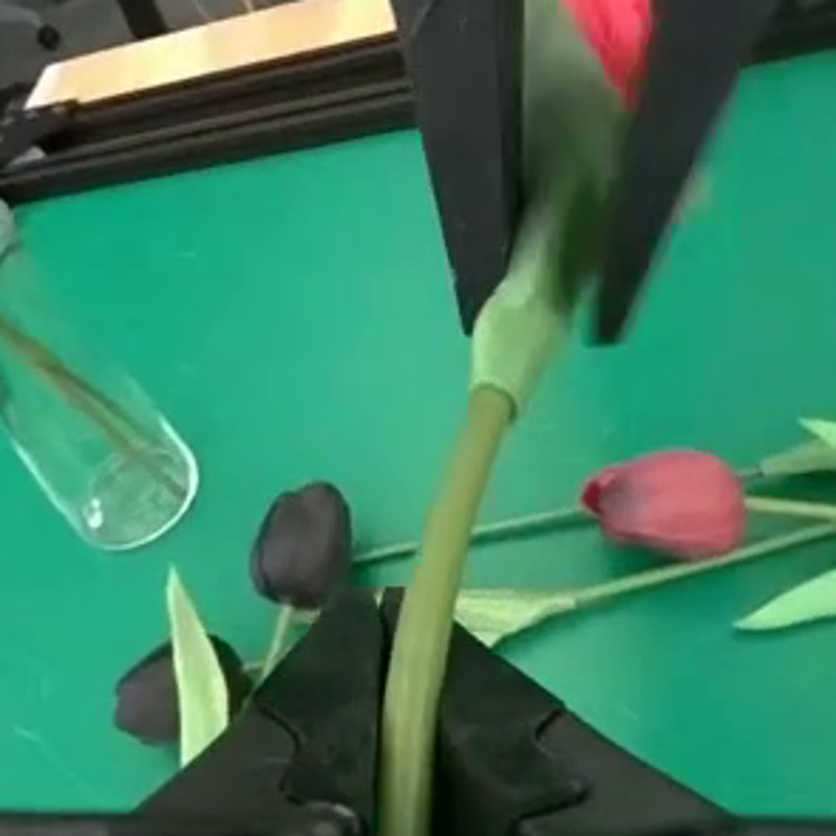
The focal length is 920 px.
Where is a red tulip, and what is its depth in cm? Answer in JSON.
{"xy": [667, 500], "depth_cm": 28.4}
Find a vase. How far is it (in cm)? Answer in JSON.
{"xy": [106, 457], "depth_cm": 35.7}
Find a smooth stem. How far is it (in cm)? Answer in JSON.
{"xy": [429, 613], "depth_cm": 8.7}
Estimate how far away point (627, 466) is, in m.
0.296
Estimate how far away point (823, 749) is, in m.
0.255
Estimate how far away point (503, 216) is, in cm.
11.0
